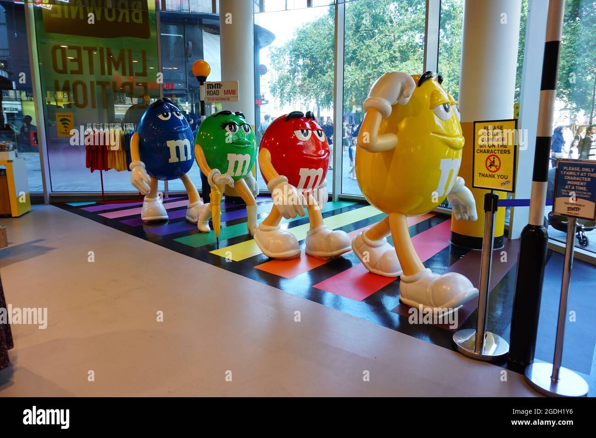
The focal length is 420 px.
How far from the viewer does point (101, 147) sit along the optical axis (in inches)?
263

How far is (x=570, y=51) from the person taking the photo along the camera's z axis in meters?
4.00

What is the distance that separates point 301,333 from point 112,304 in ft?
4.70

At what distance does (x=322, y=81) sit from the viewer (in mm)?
6910

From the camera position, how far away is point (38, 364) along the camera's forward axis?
2264 mm

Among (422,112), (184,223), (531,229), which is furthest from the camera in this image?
(184,223)

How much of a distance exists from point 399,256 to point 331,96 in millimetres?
4403

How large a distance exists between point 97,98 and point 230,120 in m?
4.10

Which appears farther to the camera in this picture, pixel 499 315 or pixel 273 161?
pixel 273 161

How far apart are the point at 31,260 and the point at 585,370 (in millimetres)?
4449

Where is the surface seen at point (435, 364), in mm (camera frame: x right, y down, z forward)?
(737, 779, 2232)

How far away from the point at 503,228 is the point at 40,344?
4168 millimetres

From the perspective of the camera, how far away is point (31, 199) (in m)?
6.94

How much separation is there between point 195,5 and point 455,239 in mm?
5925

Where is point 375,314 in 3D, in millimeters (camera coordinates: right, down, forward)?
(528, 650, 2844)

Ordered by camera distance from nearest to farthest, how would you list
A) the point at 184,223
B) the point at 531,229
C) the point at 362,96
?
the point at 531,229
the point at 184,223
the point at 362,96

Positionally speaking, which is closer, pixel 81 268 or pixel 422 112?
pixel 422 112

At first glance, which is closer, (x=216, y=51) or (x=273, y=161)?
(x=273, y=161)

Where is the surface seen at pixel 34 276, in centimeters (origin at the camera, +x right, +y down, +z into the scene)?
(-227, 49, 358)

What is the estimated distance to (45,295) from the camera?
316 centimetres

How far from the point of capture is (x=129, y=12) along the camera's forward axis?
6.95 metres

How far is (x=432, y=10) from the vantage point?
535cm

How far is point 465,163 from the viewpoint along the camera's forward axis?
4219mm
